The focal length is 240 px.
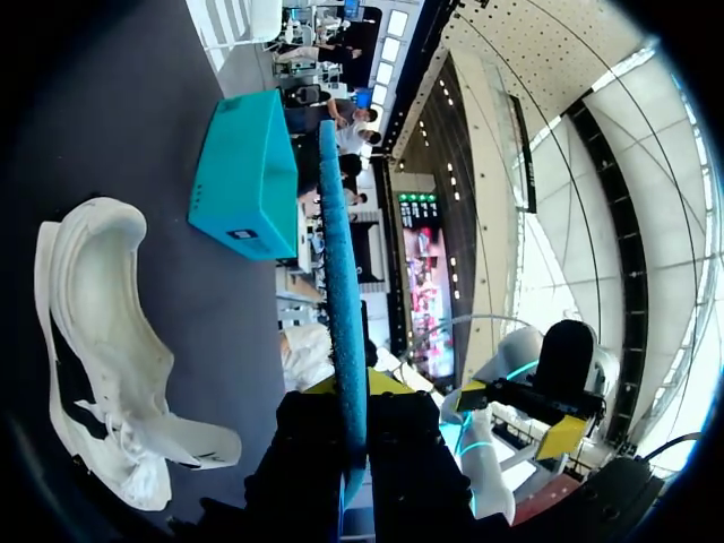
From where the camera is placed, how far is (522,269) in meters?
4.54

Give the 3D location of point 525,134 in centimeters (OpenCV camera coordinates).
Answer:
(387.1, -334.2, 382.6)

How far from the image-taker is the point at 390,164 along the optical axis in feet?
22.88

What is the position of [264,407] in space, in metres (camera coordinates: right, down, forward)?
(-0.292, 0.400, 0.613)

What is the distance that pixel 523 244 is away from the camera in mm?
4437

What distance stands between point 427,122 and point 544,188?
4.42m

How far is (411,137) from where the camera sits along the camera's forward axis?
266.83 inches

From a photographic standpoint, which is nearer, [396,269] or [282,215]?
[282,215]

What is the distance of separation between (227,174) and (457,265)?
6.61m

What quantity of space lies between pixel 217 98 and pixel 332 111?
235.7 centimetres

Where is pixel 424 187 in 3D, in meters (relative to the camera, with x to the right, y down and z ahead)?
(1.979, -2.733, 6.731)

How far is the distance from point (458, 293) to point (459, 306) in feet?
1.14

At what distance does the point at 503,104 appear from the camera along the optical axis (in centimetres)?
399.3

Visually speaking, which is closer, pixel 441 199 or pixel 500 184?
pixel 500 184

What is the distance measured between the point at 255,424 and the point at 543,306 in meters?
5.46

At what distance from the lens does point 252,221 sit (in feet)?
1.21

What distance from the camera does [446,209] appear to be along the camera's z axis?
253.34 inches

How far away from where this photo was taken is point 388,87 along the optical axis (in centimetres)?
512.4

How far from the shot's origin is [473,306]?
5.54 m

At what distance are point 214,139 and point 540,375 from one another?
2.012 feet

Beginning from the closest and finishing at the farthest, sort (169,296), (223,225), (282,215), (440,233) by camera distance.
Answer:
(169,296) → (223,225) → (282,215) → (440,233)

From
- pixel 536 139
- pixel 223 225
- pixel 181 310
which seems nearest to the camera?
pixel 181 310

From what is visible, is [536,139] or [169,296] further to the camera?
[536,139]
